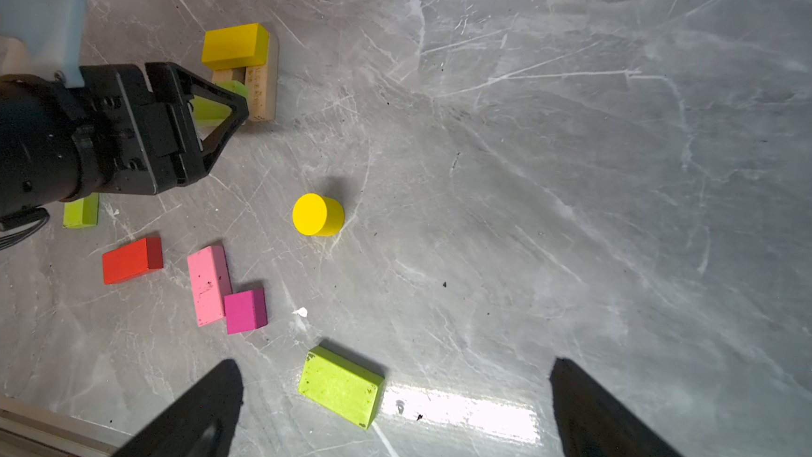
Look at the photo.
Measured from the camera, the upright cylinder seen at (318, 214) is 23.7 cm away.
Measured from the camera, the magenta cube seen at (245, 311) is 26.2 cm away.
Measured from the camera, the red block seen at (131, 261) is 30.7 cm away.
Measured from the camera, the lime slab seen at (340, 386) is 23.0 cm away.
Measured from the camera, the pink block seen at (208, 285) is 27.6 cm away.
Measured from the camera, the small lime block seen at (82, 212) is 33.8 cm away.
